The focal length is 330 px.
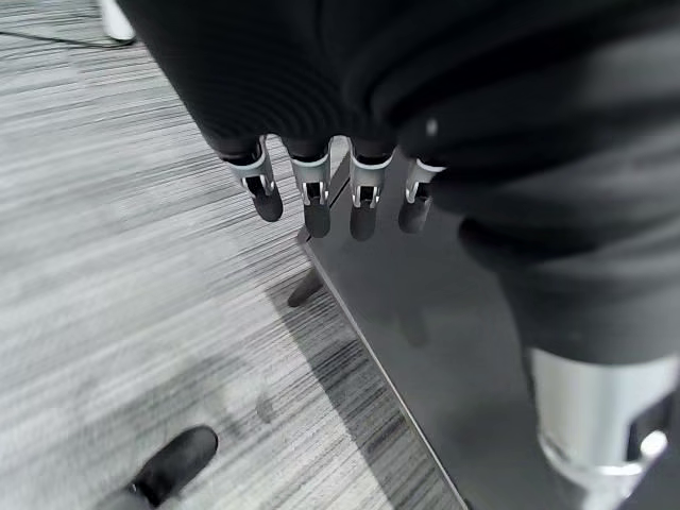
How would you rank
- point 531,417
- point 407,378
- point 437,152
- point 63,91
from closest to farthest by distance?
point 437,152 < point 531,417 < point 407,378 < point 63,91

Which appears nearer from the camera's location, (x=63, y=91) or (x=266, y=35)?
(x=266, y=35)

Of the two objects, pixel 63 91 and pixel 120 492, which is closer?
pixel 120 492

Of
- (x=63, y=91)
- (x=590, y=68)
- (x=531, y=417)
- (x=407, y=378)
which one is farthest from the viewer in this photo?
(x=63, y=91)

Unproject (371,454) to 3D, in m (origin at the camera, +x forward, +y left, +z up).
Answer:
(0.623, -0.043, -0.334)

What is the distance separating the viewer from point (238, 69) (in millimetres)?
70

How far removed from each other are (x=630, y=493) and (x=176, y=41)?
1.143 ft

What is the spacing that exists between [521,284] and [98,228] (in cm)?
68.4

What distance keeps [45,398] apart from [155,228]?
0.301 m

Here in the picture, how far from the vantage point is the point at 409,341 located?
0.360 metres

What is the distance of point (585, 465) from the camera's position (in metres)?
0.082

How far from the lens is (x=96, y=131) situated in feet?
2.059

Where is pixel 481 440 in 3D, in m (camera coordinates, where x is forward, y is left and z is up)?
(0.338, -0.135, -0.167)

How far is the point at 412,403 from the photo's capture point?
0.401 metres

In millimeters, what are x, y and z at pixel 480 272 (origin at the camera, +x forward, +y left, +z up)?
(264, -105, 2)

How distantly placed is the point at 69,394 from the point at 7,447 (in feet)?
0.291

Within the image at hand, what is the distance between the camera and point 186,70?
71 mm

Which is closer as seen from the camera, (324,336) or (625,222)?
(625,222)

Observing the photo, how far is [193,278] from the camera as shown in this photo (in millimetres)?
594

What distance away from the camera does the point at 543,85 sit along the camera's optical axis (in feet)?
0.159

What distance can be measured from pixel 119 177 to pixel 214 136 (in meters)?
0.656

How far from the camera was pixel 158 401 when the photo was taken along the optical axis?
0.516 meters

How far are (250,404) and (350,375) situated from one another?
19.3 cm
